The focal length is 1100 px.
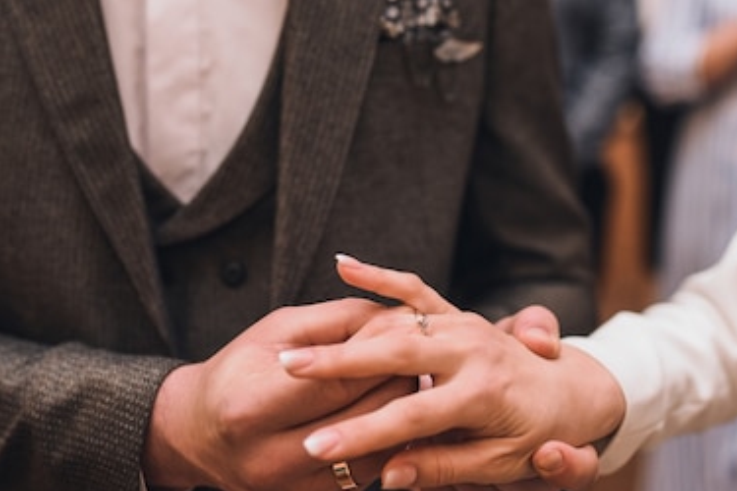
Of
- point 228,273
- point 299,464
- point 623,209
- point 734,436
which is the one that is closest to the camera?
point 299,464

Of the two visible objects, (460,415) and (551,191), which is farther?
(551,191)

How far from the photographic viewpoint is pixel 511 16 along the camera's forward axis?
1.11 meters

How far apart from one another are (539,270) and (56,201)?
51 centimetres

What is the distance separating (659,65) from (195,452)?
189 centimetres

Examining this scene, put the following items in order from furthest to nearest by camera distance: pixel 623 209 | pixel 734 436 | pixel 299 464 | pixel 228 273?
1. pixel 623 209
2. pixel 734 436
3. pixel 228 273
4. pixel 299 464

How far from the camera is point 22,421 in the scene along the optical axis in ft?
3.14

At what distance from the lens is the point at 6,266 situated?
102cm

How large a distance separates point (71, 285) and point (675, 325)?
0.61 meters

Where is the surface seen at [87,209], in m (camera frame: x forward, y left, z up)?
(1.01, 0.26, 0.03)

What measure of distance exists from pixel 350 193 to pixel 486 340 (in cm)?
21

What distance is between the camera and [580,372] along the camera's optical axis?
1.04m

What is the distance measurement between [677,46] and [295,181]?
5.64 ft

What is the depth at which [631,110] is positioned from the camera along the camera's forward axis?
17.7ft

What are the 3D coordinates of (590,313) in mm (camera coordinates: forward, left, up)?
(1224, -248, -75)

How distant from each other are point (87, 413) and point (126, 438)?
43 millimetres

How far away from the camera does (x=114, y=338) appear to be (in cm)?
105

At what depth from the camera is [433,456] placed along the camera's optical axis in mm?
932

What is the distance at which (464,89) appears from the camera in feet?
3.61

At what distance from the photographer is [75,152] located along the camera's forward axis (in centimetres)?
99

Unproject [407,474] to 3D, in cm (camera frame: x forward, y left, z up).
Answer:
(91, -3, -19)

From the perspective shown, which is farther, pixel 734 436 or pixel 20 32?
pixel 734 436

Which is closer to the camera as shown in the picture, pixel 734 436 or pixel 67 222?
pixel 67 222
